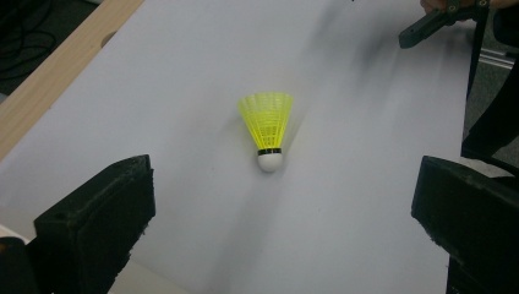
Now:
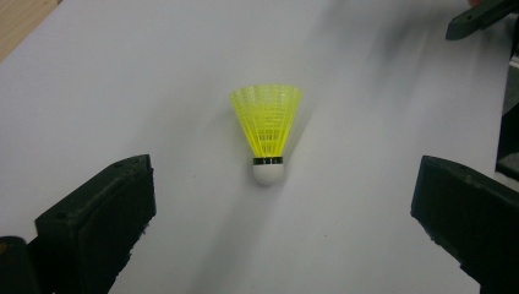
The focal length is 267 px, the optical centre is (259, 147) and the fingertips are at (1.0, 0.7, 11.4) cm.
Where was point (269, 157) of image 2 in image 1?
[270, 148]
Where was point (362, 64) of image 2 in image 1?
[345, 74]
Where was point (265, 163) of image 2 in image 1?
[267, 153]
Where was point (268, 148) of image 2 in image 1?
[269, 142]
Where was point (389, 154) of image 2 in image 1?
[371, 149]
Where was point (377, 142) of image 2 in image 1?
[360, 138]
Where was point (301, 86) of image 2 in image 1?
[294, 94]
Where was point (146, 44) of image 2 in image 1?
[170, 69]
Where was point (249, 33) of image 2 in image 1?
[251, 55]
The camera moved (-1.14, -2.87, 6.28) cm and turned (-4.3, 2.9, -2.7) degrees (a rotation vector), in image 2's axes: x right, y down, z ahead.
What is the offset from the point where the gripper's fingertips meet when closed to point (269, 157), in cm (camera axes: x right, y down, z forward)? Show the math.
Same point in image 1: (270, 148)
Lens distortion: small
With the camera's turn undone = (270, 148) rotated by (4.3, -2.9, 2.7) degrees = (257, 128)
Shift in y = 128 − 157 = -29 px
Pixels from centre = 128 − 147 = -19 px
Depth = (focal length × move down − pixels from centre × move ahead) / shift = (267 × (-2.87) − (-19) × 6.28) / (-29) = (-766.29 − (-119.32)) / (-29) = -646.97 / (-29) = 22.3 cm
Right of the camera = (x − centre x) × depth / focal length = (269 − 259) × 22.3 / 267 = 0.8 cm
Down from the camera = (y − centre y) × depth / focal length = (157 − 147) × 22.3 / 267 = 0.8 cm
Offset = (right, down, depth) − fingertips = (0.8, 0.8, 22.3) − (1.0, 0.7, 11.4) = (-0.2, 0.1, 10.9) cm
Would the fingertips close on that exact spot? no
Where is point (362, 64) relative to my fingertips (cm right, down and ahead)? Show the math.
Same point in image 1: (345, 74)
Lens distortion: small
With the camera's turn undone = (345, 74) rotated by (4.3, -2.9, 2.7) degrees = (336, 57)
Shift in x = 336 − 362 = -26 px
Pixels from centre = 336 − 259 = 77 px
Depth = (focal length × move right − pixels from centre × move ahead) / shift = (267 × (-1.14) − 77 × 6.28) / (-26) = (-304.38 − 483.56) / (-26) = -787.94 / (-26) = 30.3 cm
Right of the camera = (x − centre x) × depth / focal length = (362 − 259) × 30.3 / 267 = 11.7 cm
Down from the camera = (y − centre y) × depth / focal length = (64 − 147) × 30.3 / 267 = -9.4 cm
Offset = (right, down, depth) − fingertips = (11.7, -9.4, 30.3) − (1.0, 0.7, 11.4) = (10.7, -10.1, 18.9) cm
Would the fingertips close on that exact spot? no
